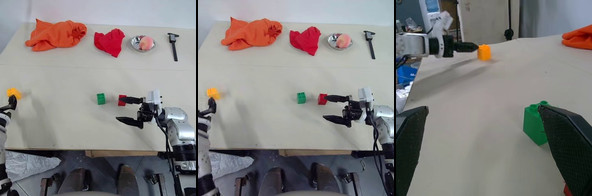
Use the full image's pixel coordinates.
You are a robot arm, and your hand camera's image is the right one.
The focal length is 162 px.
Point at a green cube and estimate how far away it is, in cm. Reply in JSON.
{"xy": [537, 125], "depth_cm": 18.8}
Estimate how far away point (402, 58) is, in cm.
37.8
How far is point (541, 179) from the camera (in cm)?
16.0
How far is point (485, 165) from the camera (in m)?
0.181
